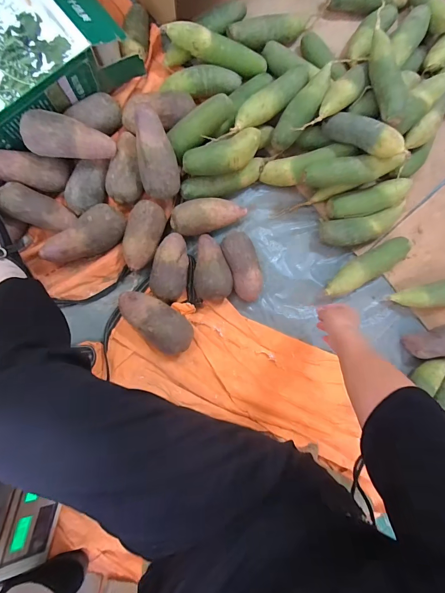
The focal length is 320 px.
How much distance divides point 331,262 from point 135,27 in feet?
2.158

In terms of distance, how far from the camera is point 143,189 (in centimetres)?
64.5

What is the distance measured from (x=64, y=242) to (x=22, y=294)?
0.194 m

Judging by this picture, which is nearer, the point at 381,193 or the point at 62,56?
the point at 62,56

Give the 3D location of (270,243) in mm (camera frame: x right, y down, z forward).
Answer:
(109, -120, 714)

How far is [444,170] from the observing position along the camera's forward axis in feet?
2.551

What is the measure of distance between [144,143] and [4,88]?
9.47 inches

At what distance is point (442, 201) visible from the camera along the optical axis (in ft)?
2.546

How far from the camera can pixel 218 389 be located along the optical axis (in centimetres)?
67.1

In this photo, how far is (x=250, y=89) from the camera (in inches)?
26.06

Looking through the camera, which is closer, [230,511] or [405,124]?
[230,511]

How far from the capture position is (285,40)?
725 millimetres

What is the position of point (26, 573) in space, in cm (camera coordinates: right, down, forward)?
(-36.2, 51.0, 58.2)

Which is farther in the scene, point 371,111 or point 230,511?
point 371,111

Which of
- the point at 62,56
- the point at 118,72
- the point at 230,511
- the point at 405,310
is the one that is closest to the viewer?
the point at 230,511

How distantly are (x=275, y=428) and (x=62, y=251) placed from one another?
564 millimetres

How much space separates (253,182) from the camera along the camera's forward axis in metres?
0.701

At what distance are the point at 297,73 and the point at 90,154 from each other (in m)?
0.453

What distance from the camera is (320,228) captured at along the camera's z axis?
0.707 metres

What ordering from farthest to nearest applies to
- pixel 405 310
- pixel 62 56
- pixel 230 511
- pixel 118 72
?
pixel 405 310 → pixel 118 72 → pixel 62 56 → pixel 230 511

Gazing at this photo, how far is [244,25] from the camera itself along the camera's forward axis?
2.231ft

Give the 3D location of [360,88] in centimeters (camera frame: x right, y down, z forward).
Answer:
(28.0, -42.2, 64.0)

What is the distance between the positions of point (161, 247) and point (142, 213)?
75 mm
